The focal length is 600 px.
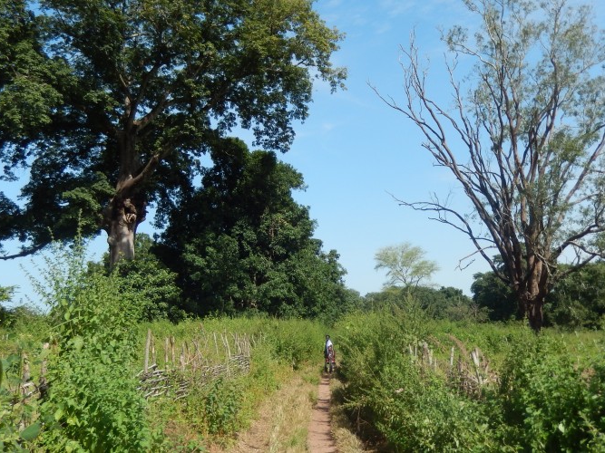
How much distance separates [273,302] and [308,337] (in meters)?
3.13

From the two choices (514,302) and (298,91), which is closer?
(298,91)

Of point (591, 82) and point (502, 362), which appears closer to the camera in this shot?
point (502, 362)

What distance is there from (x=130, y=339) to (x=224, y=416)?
14.4 ft

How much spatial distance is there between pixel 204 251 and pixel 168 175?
4.01m

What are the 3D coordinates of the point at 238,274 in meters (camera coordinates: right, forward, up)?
(-3.05, 28.55, -2.26)

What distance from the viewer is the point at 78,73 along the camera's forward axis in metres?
22.4

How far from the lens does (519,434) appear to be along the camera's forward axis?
6019 mm

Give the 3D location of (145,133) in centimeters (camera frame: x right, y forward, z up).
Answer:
(-655, 2522, 388)

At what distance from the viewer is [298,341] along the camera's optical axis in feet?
84.2

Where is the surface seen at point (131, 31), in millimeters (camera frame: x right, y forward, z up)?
(-6474, 22934, 7422)

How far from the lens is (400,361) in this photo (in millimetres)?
11035

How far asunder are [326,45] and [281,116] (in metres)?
4.02

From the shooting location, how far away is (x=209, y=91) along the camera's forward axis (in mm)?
24466

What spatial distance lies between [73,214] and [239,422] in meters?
13.1

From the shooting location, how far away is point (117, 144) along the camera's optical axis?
2589 cm

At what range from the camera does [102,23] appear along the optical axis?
21.6m

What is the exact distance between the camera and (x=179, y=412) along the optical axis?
10.1m

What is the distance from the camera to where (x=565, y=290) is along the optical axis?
29.5 meters

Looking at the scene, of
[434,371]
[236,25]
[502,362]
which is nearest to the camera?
[502,362]

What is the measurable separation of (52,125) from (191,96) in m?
5.45

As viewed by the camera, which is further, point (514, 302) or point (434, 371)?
point (514, 302)

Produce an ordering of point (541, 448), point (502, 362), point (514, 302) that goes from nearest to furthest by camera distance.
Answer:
point (541, 448) < point (502, 362) < point (514, 302)
